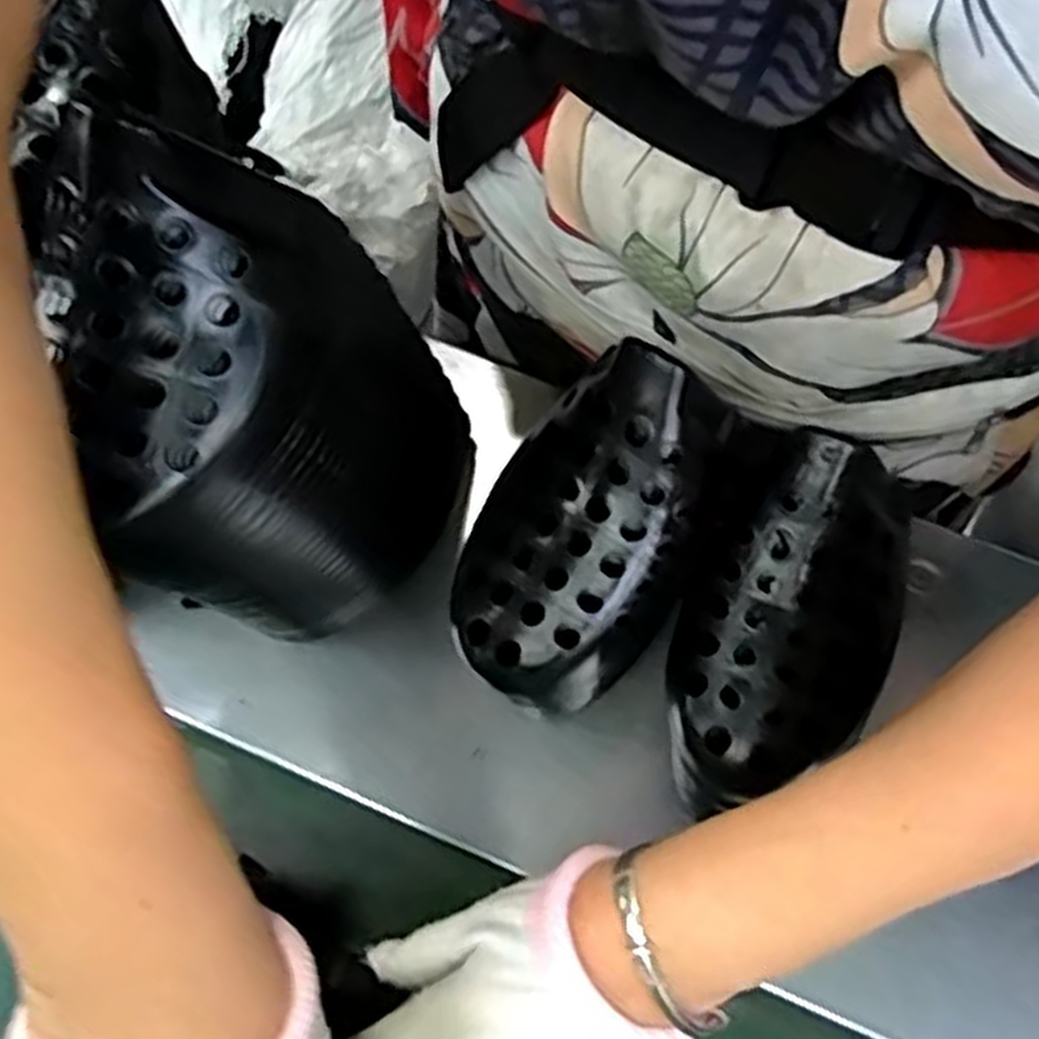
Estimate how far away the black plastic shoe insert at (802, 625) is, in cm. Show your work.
Edges: (832, 435), (703, 818)
Actual span ≈ 14.0 cm
Span in pixels = √((832 − 703)² + (818 − 435)²) = 404 px
Focal length ≈ 990 px
Depth = focal length × actual span ÷ span in pixels = 990 × 14.0 ÷ 404 = 34.3 cm
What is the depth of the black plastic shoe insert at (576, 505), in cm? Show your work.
Edges: (690, 371), (497, 690)
Actual span ≈ 13.1 cm
Span in pixels = √((690 − 497)² + (690 − 371)²) = 373 px
Depth = focal length × actual span ÷ span in pixels = 990 × 13.1 ÷ 373 = 34.8 cm
